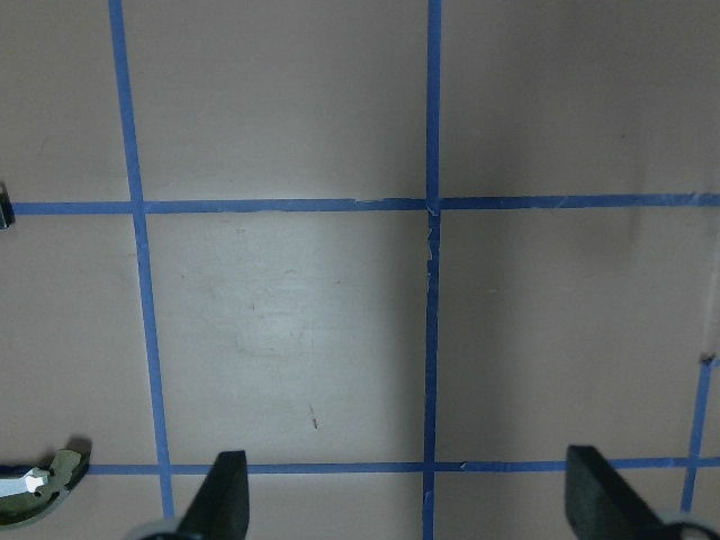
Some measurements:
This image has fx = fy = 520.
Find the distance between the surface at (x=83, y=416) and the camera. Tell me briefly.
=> 18 inches or so.
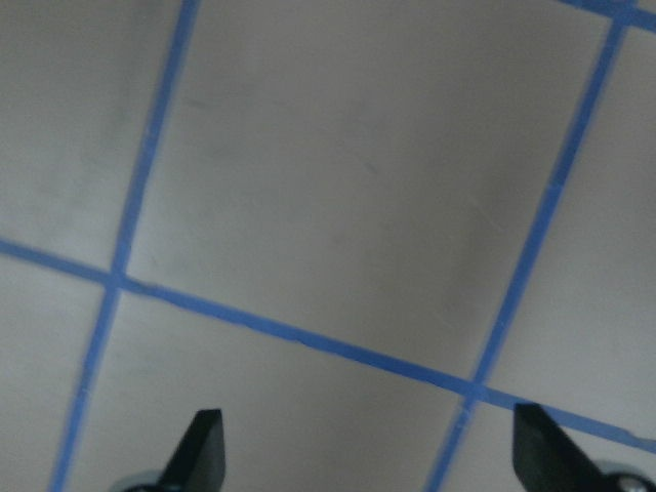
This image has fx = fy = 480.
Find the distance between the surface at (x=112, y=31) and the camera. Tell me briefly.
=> 11 inches or so.
